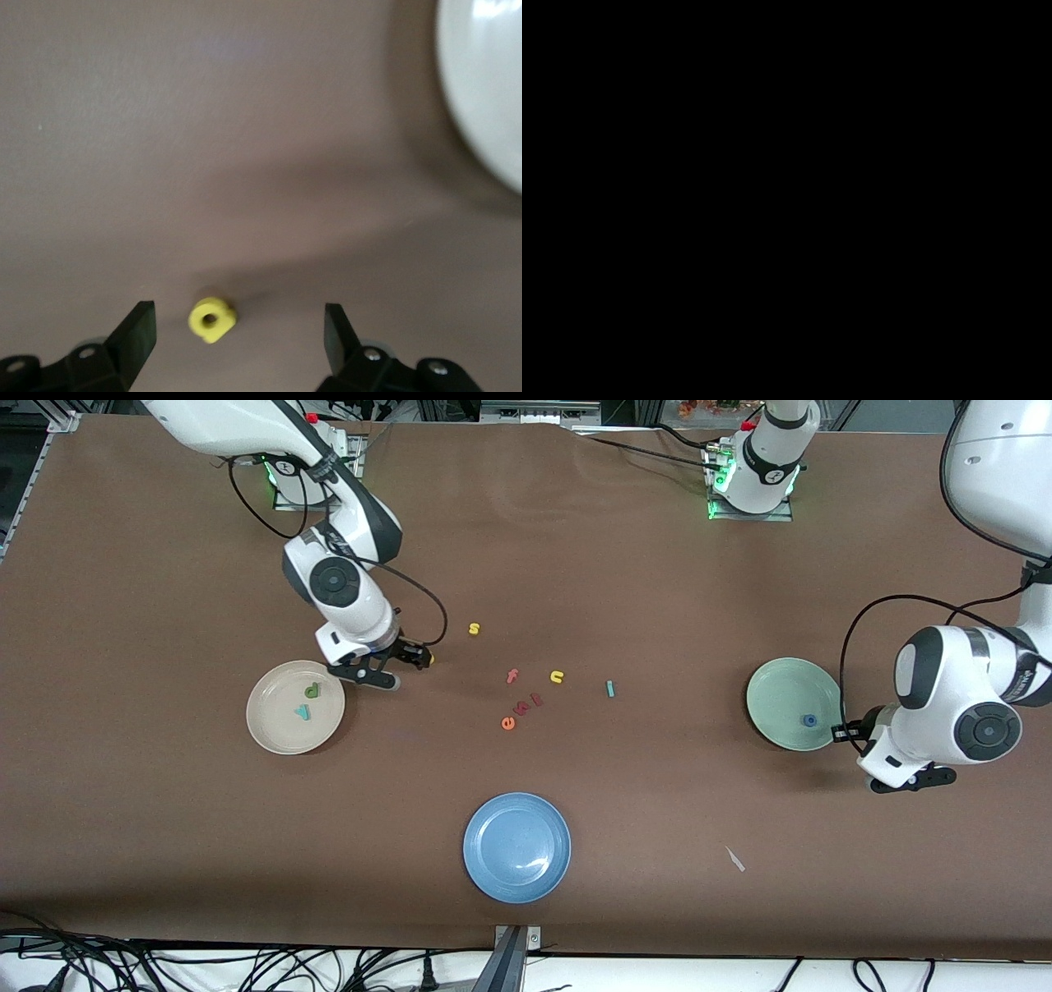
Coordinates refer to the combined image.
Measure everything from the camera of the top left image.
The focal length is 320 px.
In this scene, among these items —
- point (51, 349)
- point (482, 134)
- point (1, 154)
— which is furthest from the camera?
point (51, 349)

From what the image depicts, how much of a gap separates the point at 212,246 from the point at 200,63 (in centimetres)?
10.9

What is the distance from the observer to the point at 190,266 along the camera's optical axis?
20.3cm

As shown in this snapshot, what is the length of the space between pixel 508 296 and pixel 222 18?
0.803 feet

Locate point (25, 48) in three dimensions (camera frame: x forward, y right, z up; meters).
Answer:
(0.179, -0.133, 0.084)

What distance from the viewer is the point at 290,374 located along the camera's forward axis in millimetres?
217

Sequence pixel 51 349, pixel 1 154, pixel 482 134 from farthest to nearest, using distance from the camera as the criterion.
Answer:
1. pixel 51 349
2. pixel 1 154
3. pixel 482 134

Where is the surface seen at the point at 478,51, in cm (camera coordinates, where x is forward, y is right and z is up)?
(16.5, 11.4, 7.6)

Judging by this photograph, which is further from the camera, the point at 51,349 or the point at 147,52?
the point at 51,349

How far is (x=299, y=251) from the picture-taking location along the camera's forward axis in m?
0.199

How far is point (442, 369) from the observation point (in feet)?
0.313

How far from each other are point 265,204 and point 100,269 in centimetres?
11.6

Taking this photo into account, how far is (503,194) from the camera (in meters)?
0.188

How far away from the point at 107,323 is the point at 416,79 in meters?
0.246

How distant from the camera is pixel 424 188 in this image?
188 mm

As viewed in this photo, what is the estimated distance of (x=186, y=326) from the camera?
21.2cm

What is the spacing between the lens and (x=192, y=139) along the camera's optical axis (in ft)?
0.613

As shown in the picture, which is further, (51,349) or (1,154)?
(51,349)

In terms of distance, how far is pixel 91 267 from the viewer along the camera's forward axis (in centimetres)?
20.5

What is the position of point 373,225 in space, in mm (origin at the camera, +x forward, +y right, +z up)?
(195, 69, -18)

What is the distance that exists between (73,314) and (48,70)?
0.506ft

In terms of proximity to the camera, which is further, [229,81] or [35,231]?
[35,231]

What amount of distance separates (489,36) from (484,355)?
19.9 cm
